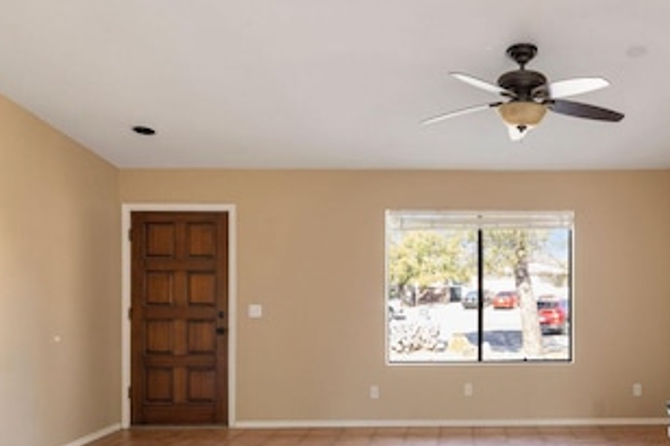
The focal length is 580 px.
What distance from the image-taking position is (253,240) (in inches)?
229

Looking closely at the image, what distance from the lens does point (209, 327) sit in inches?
230

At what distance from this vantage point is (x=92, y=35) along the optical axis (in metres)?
3.87

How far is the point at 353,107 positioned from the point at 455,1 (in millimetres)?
1476

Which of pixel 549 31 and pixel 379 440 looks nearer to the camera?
pixel 549 31

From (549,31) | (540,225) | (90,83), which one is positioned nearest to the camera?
(549,31)

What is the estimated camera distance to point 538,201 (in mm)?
5318

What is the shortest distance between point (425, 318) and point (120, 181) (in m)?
3.13

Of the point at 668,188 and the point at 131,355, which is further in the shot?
the point at 131,355

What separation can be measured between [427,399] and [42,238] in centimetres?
340

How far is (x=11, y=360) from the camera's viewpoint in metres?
4.73

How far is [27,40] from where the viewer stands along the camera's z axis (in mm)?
3998

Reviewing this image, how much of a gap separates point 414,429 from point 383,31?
3485 millimetres

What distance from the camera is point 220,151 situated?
5.54m

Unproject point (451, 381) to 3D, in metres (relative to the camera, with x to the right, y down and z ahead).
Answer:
(1.11, 1.50, 5.30)

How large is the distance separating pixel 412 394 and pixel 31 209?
3.38 meters

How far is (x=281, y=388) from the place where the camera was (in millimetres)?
5634

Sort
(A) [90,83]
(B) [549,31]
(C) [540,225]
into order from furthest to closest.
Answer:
(C) [540,225] > (A) [90,83] > (B) [549,31]

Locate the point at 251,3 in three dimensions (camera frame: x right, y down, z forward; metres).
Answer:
(-0.39, -1.13, 3.39)

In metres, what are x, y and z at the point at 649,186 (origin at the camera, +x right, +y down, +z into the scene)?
(2.98, -0.37, 5.11)

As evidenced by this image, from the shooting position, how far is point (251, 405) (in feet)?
18.6

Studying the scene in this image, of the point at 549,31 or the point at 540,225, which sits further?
the point at 540,225

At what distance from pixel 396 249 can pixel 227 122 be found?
185 centimetres
